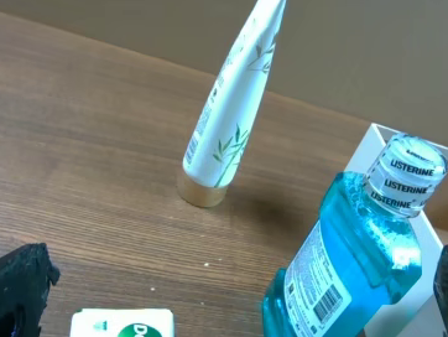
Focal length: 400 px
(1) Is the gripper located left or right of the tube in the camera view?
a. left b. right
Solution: b.
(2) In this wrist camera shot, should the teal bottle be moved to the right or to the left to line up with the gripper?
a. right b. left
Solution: b.
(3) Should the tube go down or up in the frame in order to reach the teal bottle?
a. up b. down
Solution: b.
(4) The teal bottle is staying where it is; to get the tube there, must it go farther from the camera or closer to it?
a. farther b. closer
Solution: b.
